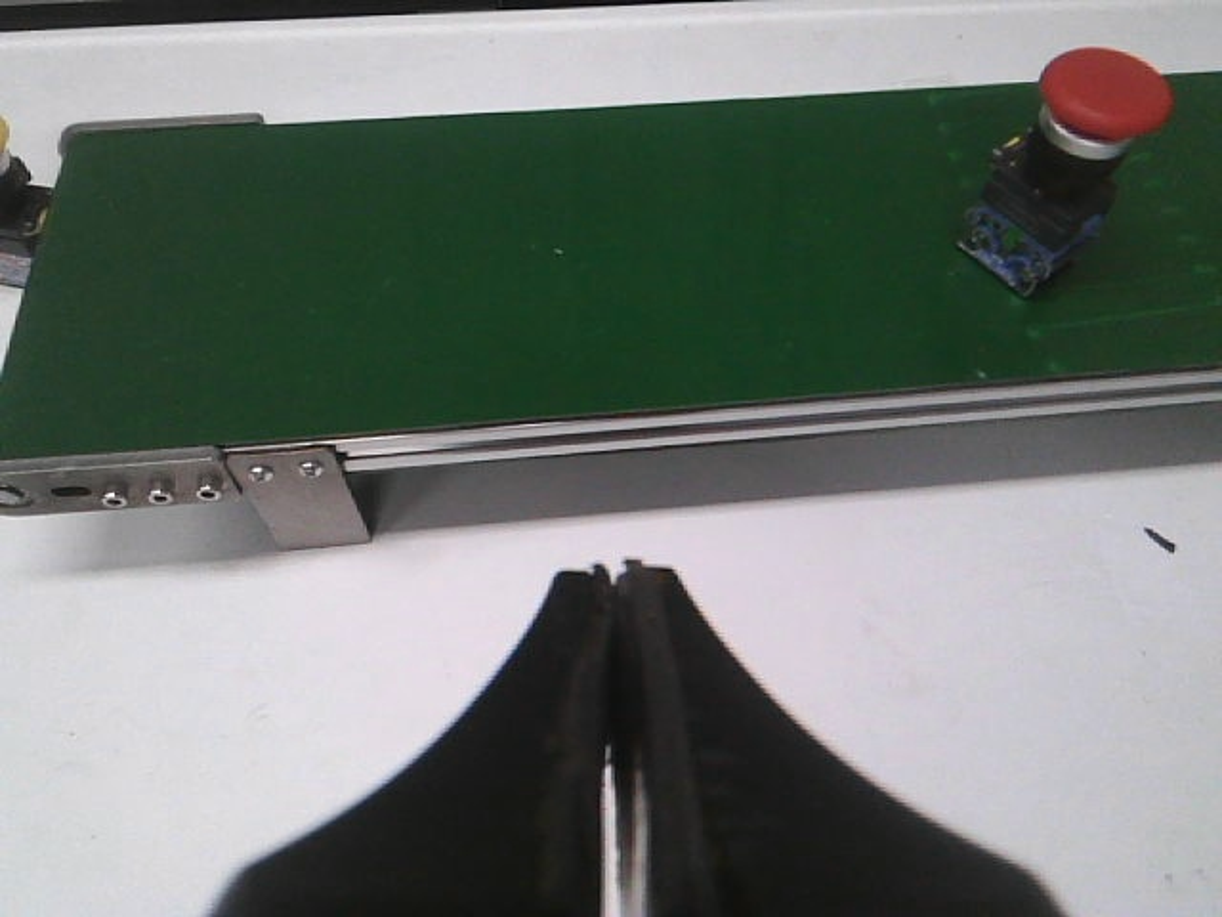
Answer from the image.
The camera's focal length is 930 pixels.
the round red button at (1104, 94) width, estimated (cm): 3.7
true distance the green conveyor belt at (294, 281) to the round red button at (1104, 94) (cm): 27.0
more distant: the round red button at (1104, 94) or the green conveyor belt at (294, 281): green conveyor belt
